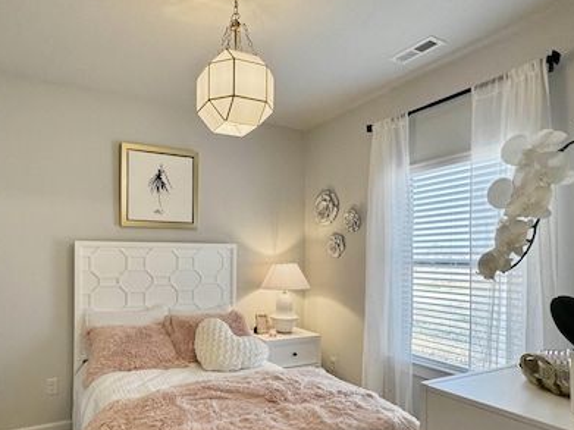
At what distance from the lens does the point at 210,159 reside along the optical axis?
3495mm

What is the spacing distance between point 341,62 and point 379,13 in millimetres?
531

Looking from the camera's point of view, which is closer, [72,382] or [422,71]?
[72,382]

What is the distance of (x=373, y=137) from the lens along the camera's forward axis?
11.0 feet

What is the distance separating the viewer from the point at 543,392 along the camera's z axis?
897mm

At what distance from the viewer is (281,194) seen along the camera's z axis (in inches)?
155

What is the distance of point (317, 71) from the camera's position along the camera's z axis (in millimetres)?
2969

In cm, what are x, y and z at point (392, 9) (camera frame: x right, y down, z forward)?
(53, -109, 234)

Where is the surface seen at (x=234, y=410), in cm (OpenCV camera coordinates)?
(-26, 94, 168)

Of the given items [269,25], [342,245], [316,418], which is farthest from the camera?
[342,245]

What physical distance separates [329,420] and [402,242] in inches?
68.1

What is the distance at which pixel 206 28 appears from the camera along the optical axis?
2332 millimetres

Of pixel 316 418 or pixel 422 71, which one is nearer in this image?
pixel 316 418

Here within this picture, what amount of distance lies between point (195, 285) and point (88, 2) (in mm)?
2154

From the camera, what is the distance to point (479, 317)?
8.31ft

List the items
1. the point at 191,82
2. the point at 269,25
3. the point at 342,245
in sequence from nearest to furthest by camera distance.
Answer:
1. the point at 269,25
2. the point at 191,82
3. the point at 342,245

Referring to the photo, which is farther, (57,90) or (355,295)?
(355,295)

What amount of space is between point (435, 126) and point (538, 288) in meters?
1.30

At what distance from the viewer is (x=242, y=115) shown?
180 cm

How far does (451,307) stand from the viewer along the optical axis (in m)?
2.78

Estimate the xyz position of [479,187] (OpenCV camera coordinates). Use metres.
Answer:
(1.16, -0.14, 2.68)

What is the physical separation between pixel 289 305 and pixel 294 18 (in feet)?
7.53

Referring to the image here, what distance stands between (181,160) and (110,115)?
68cm
